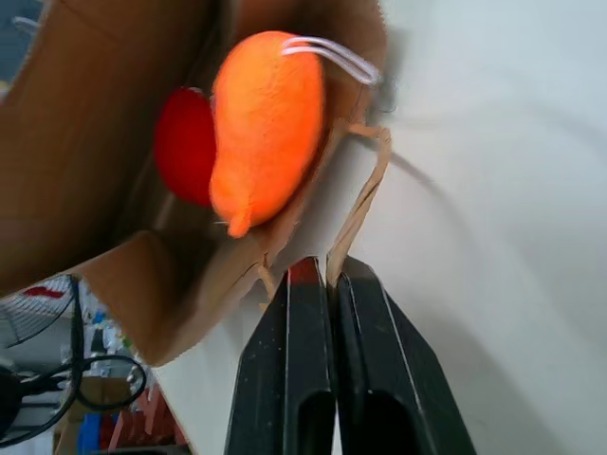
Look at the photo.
If you measured from the camera, how much farther would the spot at (370, 16) be than the spot at (526, 333), in cm? Return JSON. Answer: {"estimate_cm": 4.5}
I'd like to know the distance between the spot at (526, 333) and the spot at (470, 318). (Unit: cm) Return JSON. Answer: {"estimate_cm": 1.8}
which is deeper the spot at (156, 215) or the spot at (317, 67)
Return JSON. Answer: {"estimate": "spot at (156, 215)"}
